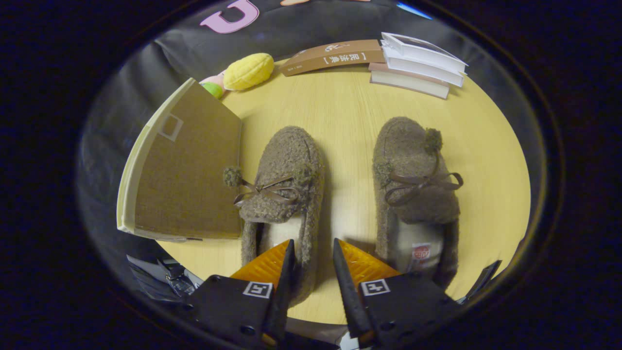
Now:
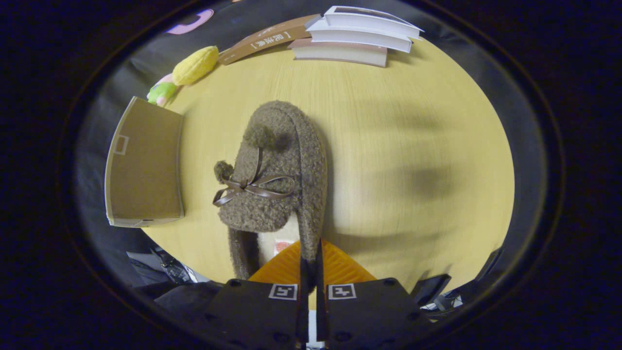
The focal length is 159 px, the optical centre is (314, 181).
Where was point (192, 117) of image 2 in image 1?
[254, 125]
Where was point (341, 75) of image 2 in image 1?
[416, 103]
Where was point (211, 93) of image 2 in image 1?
[277, 101]
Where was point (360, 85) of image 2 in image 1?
[433, 113]
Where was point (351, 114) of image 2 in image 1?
hidden
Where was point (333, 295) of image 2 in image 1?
on the gripper
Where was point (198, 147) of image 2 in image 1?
hidden
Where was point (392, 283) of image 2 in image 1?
on the gripper
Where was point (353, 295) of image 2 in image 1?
on the gripper
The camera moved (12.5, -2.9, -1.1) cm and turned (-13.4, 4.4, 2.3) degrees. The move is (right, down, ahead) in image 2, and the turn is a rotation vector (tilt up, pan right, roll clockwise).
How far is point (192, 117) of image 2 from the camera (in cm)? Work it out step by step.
In image 1: (254, 125)
Lens distortion: too large to triangulate
Estimated depth: about 25.5 cm
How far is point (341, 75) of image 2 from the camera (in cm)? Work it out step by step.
In image 1: (416, 103)
Lens distortion: too large to triangulate
Estimated depth: about 19.9 cm
